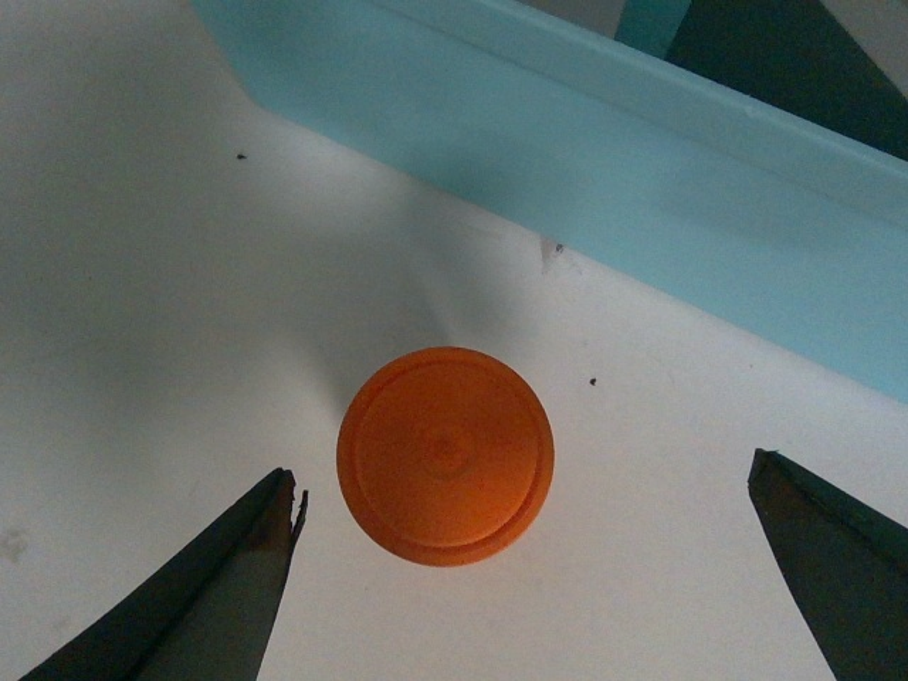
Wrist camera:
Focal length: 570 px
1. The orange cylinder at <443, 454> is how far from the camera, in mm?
117 millimetres
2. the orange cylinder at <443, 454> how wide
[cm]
4.5 centimetres
